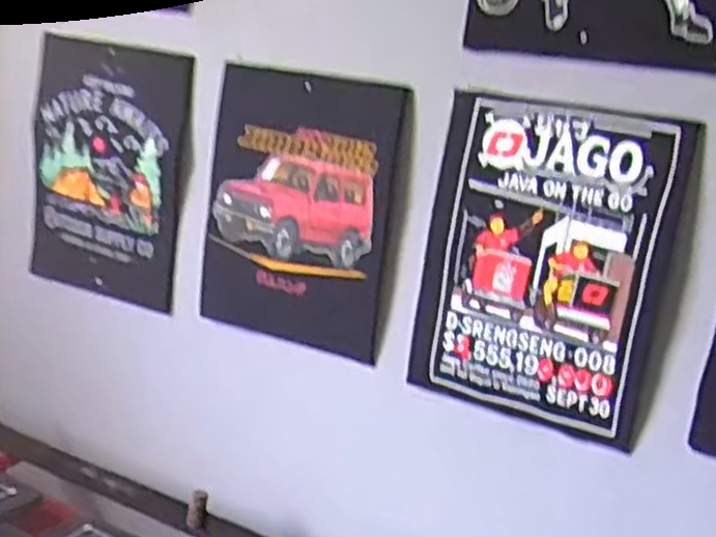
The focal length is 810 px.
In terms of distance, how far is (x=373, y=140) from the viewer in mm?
1147

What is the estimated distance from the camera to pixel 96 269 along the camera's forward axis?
1.444 meters

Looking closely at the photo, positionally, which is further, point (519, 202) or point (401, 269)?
point (401, 269)

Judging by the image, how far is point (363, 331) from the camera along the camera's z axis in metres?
1.202

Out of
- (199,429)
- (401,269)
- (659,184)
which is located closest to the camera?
(659,184)

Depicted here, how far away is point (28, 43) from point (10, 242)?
1.234 feet

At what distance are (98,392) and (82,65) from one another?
60.5 cm

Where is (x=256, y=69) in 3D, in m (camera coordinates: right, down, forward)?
(-0.154, -0.301, 1.221)

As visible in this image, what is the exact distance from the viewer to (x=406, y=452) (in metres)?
1.260

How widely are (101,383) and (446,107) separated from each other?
86.4 cm

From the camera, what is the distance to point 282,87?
3.964 feet

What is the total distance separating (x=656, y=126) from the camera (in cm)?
96.7

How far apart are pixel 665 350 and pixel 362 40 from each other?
58.1cm

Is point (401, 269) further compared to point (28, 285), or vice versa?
point (28, 285)

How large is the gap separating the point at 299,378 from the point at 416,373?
0.214 meters

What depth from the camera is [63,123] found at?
141.6cm

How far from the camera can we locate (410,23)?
43.15 inches

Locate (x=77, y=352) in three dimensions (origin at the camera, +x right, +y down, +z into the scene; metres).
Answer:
(-0.534, 0.161, 1.529)

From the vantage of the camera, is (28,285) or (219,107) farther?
(28,285)

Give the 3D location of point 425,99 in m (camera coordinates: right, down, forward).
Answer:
(0.092, -0.231, 1.099)

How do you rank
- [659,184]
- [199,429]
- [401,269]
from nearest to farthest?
[659,184], [401,269], [199,429]

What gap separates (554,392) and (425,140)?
379mm

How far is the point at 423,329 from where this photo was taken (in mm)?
1142
